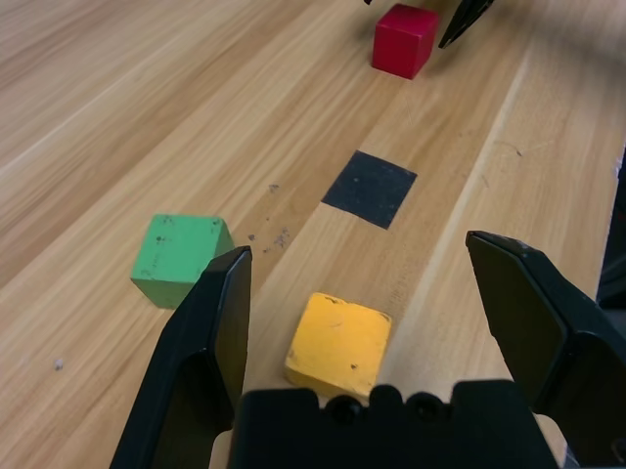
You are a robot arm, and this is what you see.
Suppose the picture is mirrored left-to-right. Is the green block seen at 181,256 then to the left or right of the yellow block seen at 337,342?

right

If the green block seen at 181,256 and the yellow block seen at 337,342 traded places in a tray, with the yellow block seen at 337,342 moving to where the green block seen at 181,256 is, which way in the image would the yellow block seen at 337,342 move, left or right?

left

